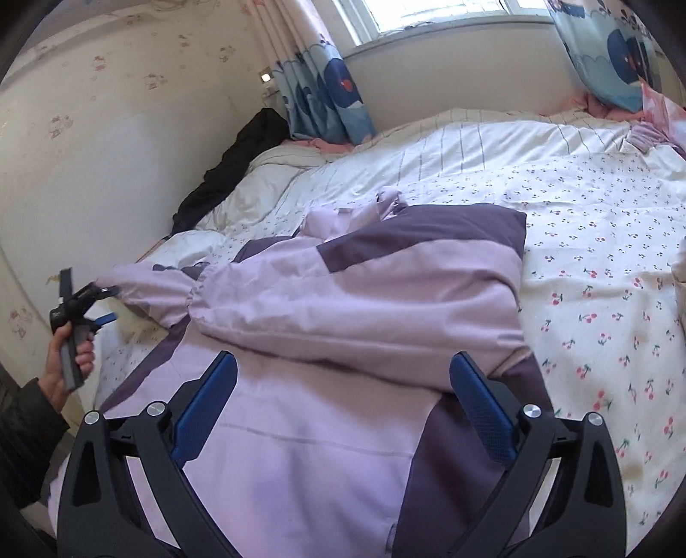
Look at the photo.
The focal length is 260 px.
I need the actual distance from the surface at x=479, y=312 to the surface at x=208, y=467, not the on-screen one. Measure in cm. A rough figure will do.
26 centimetres
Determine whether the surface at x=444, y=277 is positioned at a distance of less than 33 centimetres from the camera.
Yes
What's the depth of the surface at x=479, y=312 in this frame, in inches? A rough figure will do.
7 inches
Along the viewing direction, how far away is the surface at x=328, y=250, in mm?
320 millimetres
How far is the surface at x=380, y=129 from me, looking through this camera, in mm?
925 millimetres
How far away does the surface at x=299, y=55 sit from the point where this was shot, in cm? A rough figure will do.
74 centimetres
